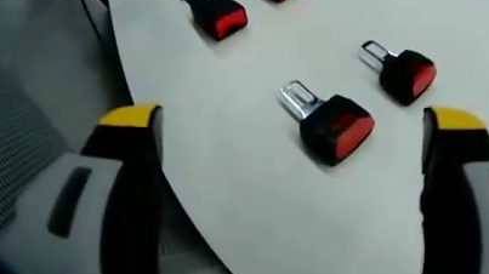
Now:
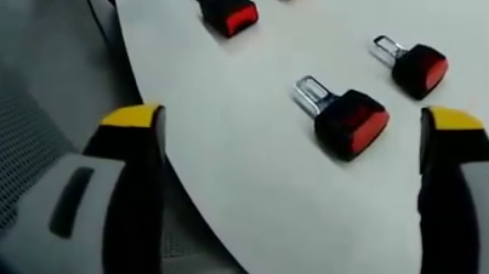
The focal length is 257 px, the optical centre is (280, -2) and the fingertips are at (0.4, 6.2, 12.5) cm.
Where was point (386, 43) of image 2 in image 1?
[375, 48]
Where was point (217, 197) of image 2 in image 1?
[206, 199]
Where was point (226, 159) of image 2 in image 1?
[214, 162]
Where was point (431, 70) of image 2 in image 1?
[418, 77]
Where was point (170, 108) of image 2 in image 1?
[167, 108]
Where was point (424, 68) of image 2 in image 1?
[411, 74]
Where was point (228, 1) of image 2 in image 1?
[219, 5]
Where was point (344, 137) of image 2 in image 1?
[329, 142]
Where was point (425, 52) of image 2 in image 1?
[413, 58]
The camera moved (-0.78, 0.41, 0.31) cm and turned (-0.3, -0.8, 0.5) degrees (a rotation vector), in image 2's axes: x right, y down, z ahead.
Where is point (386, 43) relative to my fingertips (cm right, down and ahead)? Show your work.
Match in image 1: (375, 48)
Lens distortion: small
With the camera's turn undone = (375, 48) rotated by (0.3, 0.8, -0.5) degrees = (379, 46)
Parallax in x = 379 - 386 = -7 px, too small to triangulate
Estimated depth ≈ 27.8 cm
Right of the camera ≈ 12.3 cm
Down from the camera ≈ 5.2 cm
Offset = (right, down, depth) - fingertips = (12.3, 5.2, 27.8) - (0.4, 6.2, 12.5) = (11.9, -1.0, 15.3) cm
Is that point where the fingertips would close? no
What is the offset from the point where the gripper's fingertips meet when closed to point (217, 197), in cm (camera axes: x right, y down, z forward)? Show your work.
Match in image 1: (206, 199)
Lens distortion: too large to triangulate
Estimated depth ≈ 14.4 cm
Right of the camera ≈ -4.6 cm
Down from the camera ≈ 14.7 cm
Offset = (right, down, depth) - fingertips = (-4.6, 14.7, 14.4) - (0.4, 6.2, 12.5) = (-5.0, 8.5, 1.9) cm
Is that point where the fingertips would close? no
